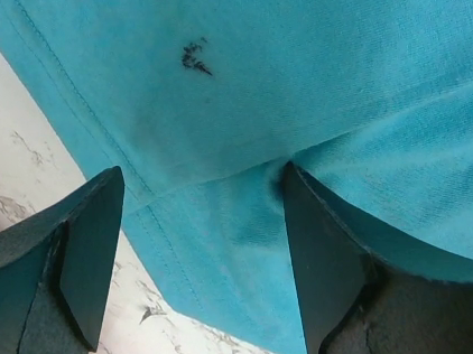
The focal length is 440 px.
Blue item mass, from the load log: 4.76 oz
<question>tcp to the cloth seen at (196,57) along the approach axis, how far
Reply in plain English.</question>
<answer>The cloth seen at (196,57) lies ahead of the gripper tips, along the gripper axis, by 25 millimeters.</answer>
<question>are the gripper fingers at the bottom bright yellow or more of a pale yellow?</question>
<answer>Neither, the gripper fingers are dark grey to black.</answer>
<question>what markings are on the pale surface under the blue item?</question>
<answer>It has irregular darker streaks that look like marble veining.</answer>
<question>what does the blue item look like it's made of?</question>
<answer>Soft fabric</answer>
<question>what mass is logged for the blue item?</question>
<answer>The logged mass of the blue item is 4.76 oz.</answer>
